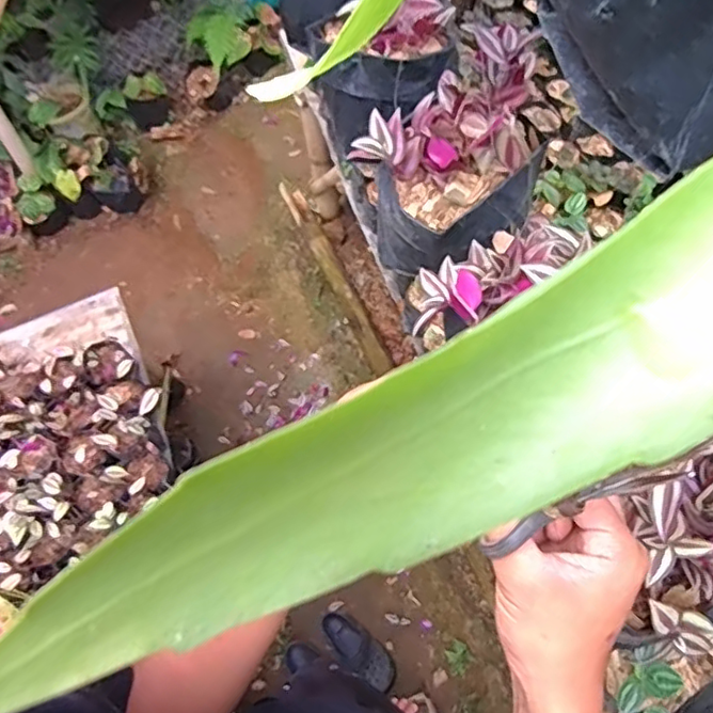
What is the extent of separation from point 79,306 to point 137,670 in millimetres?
1631

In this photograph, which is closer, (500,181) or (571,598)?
(571,598)

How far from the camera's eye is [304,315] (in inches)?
90.16

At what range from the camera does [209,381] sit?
2.337 meters

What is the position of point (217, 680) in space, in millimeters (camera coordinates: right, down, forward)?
(-92, 215, 411)

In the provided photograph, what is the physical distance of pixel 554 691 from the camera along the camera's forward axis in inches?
11.94

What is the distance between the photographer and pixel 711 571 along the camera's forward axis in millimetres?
383

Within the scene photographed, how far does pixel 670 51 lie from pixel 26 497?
156.2cm

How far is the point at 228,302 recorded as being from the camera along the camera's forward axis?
8.150 feet

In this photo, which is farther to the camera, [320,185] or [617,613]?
[320,185]

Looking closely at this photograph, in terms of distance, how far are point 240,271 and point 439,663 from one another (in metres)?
1.567

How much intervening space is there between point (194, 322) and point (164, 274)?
0.266 metres

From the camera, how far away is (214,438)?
2.193 meters

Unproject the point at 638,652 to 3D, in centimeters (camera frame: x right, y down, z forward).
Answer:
(42.5, 44.5, 88.8)

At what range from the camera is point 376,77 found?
2.285ft

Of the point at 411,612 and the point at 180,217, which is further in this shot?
the point at 180,217

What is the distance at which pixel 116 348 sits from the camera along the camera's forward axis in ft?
5.433

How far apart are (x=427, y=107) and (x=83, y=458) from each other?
4.078ft

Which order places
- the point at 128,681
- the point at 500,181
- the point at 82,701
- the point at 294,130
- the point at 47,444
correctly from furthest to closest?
the point at 294,130 > the point at 47,444 > the point at 500,181 > the point at 128,681 > the point at 82,701

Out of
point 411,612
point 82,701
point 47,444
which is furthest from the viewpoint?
point 411,612

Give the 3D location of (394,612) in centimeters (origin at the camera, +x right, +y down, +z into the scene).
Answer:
(11.9, 78.4, 187.3)

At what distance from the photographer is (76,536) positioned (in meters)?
1.414

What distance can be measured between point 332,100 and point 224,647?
0.583 meters
